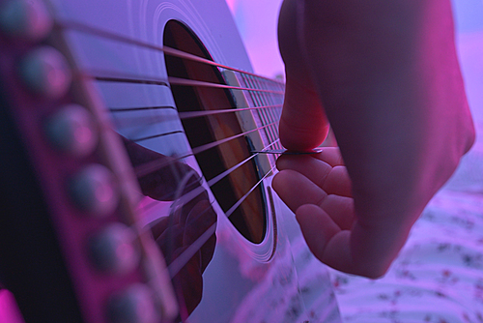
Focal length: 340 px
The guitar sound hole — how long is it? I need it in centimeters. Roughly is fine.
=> around 10 centimetres
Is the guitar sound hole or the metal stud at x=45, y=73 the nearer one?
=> It looks like the metal stud is nearer.
